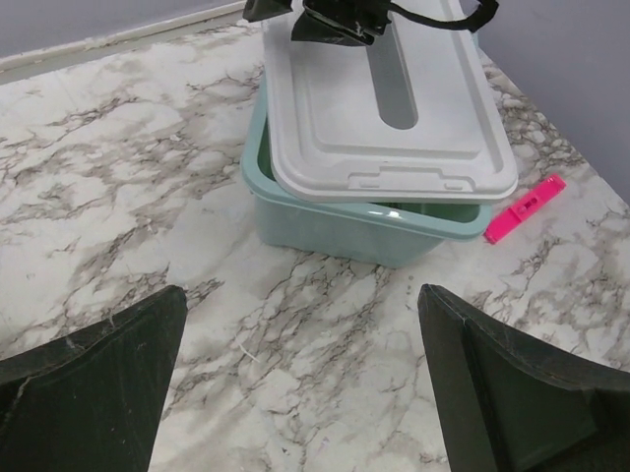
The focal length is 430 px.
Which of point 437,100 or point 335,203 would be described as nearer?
point 335,203

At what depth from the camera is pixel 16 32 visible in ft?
1.595

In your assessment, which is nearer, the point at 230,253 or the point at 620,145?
the point at 230,253

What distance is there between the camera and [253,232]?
1.535ft

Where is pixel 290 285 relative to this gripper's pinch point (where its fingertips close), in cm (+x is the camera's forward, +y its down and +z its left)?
(30.1, 3.2, 2.1)

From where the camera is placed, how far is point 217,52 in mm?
569

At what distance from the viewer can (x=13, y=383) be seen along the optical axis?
0.066m

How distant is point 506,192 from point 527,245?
21.6 cm

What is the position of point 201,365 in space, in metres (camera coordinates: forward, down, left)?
(0.399, 0.121, 0.106)

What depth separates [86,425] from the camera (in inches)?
3.34

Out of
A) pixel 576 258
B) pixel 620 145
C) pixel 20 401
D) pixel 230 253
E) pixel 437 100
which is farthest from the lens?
pixel 620 145

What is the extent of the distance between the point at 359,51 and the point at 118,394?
0.371 meters

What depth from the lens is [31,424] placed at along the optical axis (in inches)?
2.73

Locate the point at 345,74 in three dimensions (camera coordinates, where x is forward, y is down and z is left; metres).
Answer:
(0.377, -0.143, -0.027)

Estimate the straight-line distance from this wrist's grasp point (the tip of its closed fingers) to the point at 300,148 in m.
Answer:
0.205

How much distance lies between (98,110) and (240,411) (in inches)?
14.55

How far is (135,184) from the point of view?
0.464 meters

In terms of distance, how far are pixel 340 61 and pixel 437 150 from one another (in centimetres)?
12.1

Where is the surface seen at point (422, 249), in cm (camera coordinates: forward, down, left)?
(40.8, 1.3, -10.4)

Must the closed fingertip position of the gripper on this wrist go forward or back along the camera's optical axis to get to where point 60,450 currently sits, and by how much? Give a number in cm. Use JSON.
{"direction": "back", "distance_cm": 7.2}

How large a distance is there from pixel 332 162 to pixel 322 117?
0.043 metres

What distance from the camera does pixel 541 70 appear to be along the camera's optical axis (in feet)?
2.168

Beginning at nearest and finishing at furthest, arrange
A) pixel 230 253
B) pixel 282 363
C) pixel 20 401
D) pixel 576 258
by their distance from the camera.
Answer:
pixel 20 401
pixel 282 363
pixel 230 253
pixel 576 258

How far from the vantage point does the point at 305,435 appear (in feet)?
1.282

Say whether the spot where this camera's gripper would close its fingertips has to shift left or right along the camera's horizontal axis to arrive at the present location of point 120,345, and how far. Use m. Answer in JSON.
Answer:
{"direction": "left", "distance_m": 0.042}

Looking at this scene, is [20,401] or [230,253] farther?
[230,253]

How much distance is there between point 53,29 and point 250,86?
0.234 metres
